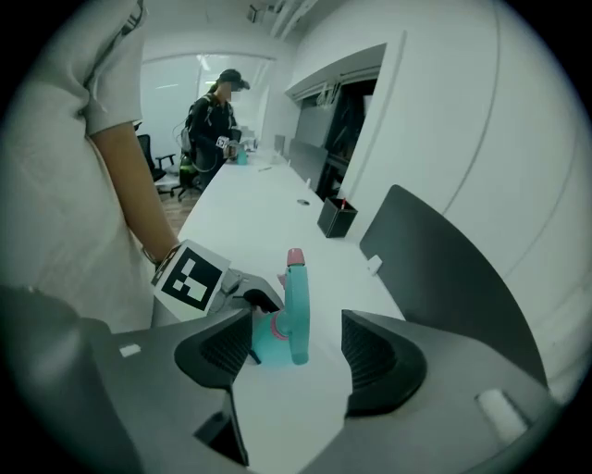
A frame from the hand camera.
> Given the person at 213,120 and the spot at pixel 386,310, return the one farther from the camera.
[A] the person at 213,120 [B] the spot at pixel 386,310
A
> how far is the person at 213,120 from the spot at pixel 386,310 in real life
[A] 2.805 metres [B] 1.528 metres
B
> Are the camera and the spot at pixel 343,160 less than 0.68 metres apart?
[A] No [B] Yes
A
> Out of the spot at pixel 342,183 and the spot at pixel 391,175, which is closer in?
[A] the spot at pixel 391,175 [B] the spot at pixel 342,183
A
> what is distance of the spot at pixel 316,201 to the camera
[A] 0.704 metres [B] 1.678 metres [C] 1.087 metres
A
> Estimate the distance from the camera to the spot at pixel 408,164.
[A] 0.773 metres [B] 0.439 metres
B
> How far from the camera would you say the spot at pixel 360,245 is?
[A] 0.311 metres [B] 0.444 metres
B
